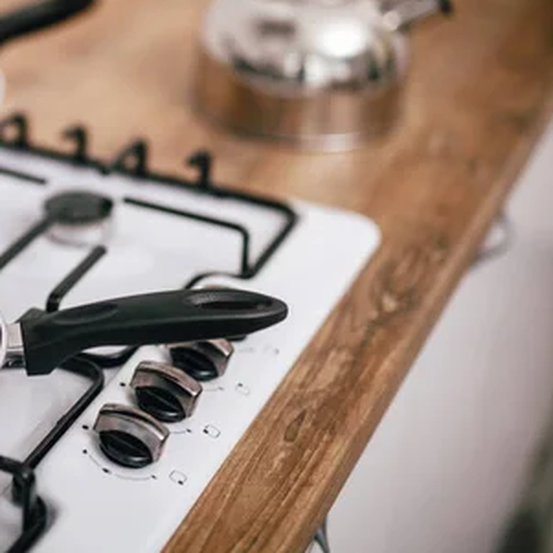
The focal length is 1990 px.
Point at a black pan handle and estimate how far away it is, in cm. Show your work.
Pixel: (144, 322)
Opposite edges: (22, 340), (283, 304)
Size in pixels = √((283 - 22)² + (340 - 304)²) = 263 px
Real size ≈ 15.8 cm
Depth = focal length × real size / size in pixels = 1990 × 15.8 / 263 = 119.6 cm
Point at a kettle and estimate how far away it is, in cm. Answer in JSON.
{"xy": [315, 30], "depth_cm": 160.6}
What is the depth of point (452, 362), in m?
1.515
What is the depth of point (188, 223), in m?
1.480
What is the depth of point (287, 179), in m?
1.590
